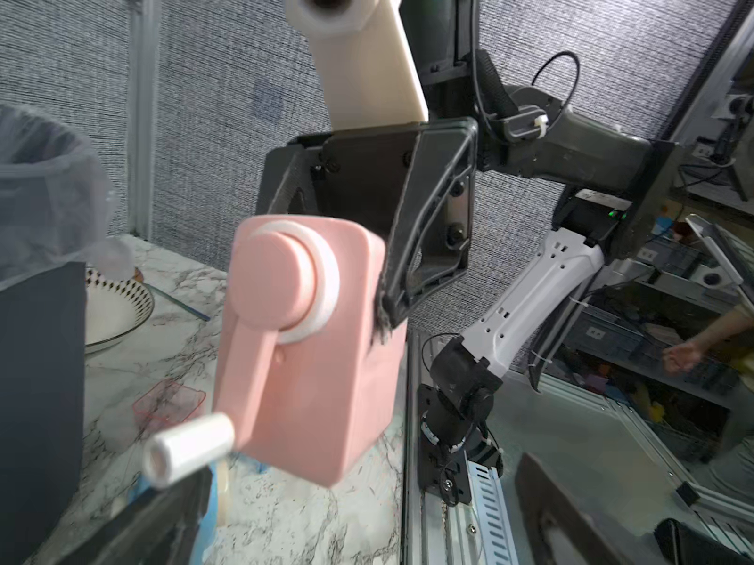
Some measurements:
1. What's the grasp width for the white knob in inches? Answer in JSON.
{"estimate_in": 0.5}
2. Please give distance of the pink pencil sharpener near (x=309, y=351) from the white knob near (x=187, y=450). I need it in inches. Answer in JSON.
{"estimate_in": 1.5}
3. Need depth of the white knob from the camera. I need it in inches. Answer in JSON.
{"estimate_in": 2.9}
